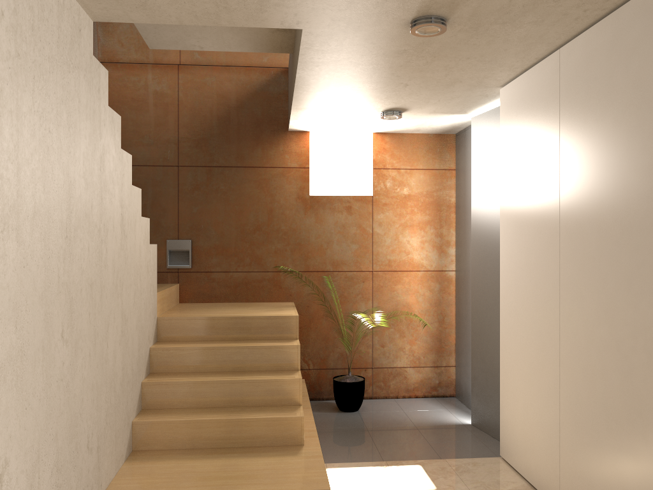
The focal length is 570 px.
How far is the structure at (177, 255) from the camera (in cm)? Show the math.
Opposite edges: (179, 239), (179, 268)
Real size ~ 26.4 cm
Apparent size = 268 - 239 = 29 px
Distance = focal length * real size / apparent size = 570 * 26.4 / 29 = 518.9 cm
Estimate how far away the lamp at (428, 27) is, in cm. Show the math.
Opposite edges: (410, 26), (446, 26)
Real size ~ 17.5 cm
Apparent size = 446 - 410 = 36 px
Distance = focal length * real size / apparent size = 570 * 17.5 / 36 = 277.1 cm
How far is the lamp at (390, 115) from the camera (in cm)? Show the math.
Opposite edges: (380, 115), (402, 115)
Real size ~ 17.2 cm
Apparent size = 402 - 380 = 22 px
Distance = focal length * real size / apparent size = 570 * 17.2 / 22 = 445.6 cm
